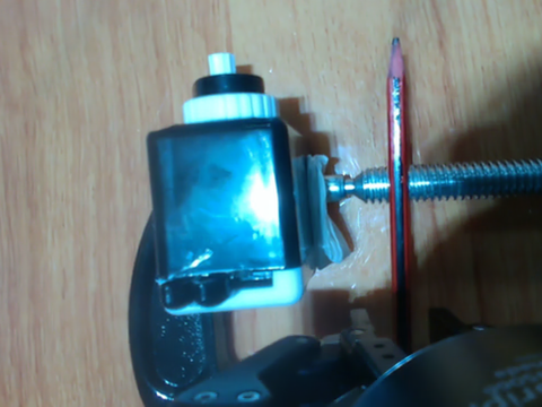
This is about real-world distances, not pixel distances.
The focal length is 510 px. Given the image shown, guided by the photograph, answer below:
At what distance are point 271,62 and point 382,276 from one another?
0.358ft

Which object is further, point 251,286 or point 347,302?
point 347,302

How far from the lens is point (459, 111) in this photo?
0.219 meters

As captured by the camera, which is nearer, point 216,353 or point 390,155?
point 390,155

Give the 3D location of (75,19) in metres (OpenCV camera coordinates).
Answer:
(-0.091, -0.086, 0.249)

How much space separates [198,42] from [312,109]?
0.061 m

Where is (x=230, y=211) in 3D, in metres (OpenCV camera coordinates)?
(-0.012, 0.003, 0.153)

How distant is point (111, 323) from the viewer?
0.252 metres

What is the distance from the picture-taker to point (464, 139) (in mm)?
219

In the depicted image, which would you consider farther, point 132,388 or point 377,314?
point 132,388

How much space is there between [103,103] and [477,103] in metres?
0.171

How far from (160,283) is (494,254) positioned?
0.145 meters

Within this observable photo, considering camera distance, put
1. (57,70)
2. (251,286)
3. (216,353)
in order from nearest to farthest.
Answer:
(251,286) < (216,353) < (57,70)

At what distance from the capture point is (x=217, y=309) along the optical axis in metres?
0.156

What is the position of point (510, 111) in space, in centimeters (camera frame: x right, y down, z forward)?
(10.4, -4.0, 21.5)

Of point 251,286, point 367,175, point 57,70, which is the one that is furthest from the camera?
point 57,70

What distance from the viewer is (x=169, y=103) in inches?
9.54

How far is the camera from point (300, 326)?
23.5 cm

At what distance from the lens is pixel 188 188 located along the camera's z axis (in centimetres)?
15.5

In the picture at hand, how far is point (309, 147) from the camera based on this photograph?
0.229m

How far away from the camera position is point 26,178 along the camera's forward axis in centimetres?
25.6

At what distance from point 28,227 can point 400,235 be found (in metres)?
0.177

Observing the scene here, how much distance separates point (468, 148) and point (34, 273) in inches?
8.35
